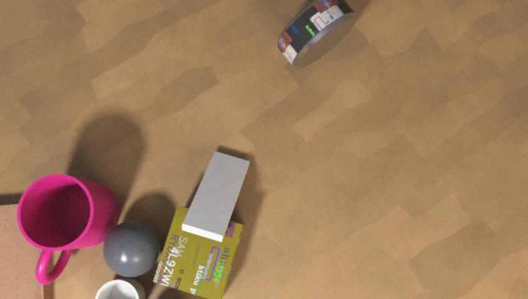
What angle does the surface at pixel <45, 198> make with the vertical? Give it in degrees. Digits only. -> 0
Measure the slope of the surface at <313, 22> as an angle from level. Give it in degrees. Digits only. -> 14
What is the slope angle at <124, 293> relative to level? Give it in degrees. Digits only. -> 0
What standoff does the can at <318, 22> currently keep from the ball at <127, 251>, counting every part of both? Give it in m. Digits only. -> 0.226
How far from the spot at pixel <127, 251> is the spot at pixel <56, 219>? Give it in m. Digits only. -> 0.111
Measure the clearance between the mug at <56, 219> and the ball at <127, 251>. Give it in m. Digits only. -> 0.005
